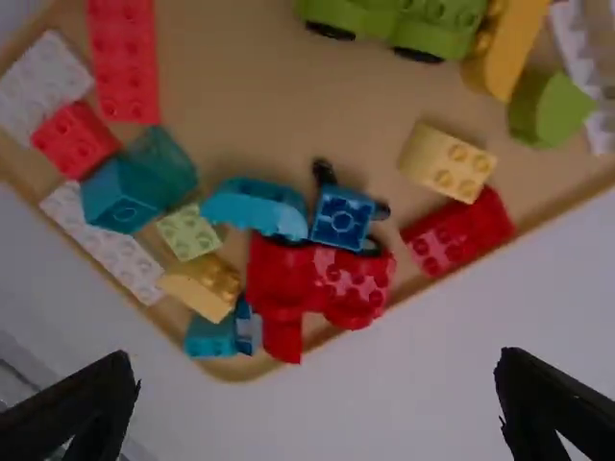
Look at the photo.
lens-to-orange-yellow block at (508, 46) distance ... 183 millimeters
